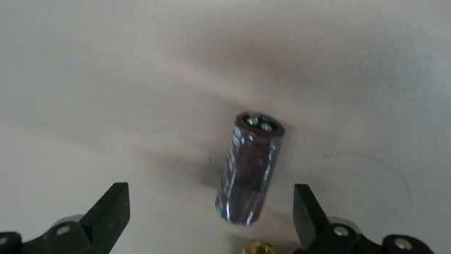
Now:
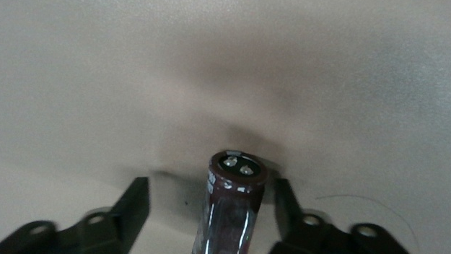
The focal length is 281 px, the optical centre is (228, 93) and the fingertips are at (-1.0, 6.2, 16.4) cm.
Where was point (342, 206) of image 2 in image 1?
[348, 163]
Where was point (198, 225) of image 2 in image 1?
[222, 177]
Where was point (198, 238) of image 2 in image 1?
[222, 186]
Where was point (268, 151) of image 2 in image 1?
[284, 115]
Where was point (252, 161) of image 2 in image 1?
[270, 122]
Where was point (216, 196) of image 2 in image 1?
[240, 147]
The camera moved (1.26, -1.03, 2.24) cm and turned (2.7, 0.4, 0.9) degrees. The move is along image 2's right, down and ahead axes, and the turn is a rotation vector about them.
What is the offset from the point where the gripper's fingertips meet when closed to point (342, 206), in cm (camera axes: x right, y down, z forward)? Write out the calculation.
In image 1: (348, 163)
Lens distortion: small
Corrected for the turn = (348, 163) rotated by (-2.7, -0.4, -0.9) degrees = (348, 175)
Shift in y = 175 - 206 = -31 px
Pixels from centre = 175 - 93 = 82 px
Depth = (focal length · move down - pixels from centre · move ahead) / shift = (281 · (-1.03) - 82 · 2.24) / (-31) = (-289.43 - 183.68) / (-31) = -473.11 / (-31) = 15.3 cm
Right of the camera = (x - centre x) · depth / focal length = (342 - 228) · 15.3 / 281 = 6.2 cm
Down from the camera = (y - centre y) · depth / focal length = (206 - 93) · 15.3 / 281 = 6.2 cm
From the fingertips = (right, down, depth) - fingertips = (6.2, 6.2, 15.3) - (-1.0, 6.2, 16.4) = (7.2, 0.0, -1.1) cm
Would the fingertips close on that exact spot? no
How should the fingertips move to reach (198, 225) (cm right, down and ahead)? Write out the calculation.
In image 1: (222, 177)
Lens distortion: small
Corrected for the turn = (222, 177) rotated by (-2.7, -0.4, -0.9) degrees = (221, 192)
Shift in y = 192 - 225 = -33 px
Pixels from centre = 192 - 93 = 99 px
Depth = (focal length · move down - pixels from centre · move ahead) / shift = (281 · (-1.03) - 99 · 2.24) / (-33) = (-289.43 - 221.76) / (-33) = -511.19 / (-33) = 15.5 cm
Right of the camera = (x - centre x) · depth / focal length = (198 - 228) · 15.5 / 281 = -1.7 cm
Down from the camera = (y - centre y) · depth / focal length = (225 - 93) · 15.5 / 281 = 7.3 cm
From the fingertips = (right, down, depth) - fingertips = (-1.7, 7.3, 15.5) - (-1.0, 6.2, 16.4) = (-0.7, 1.1, -0.9) cm
Would the fingertips close on that exact spot? maybe
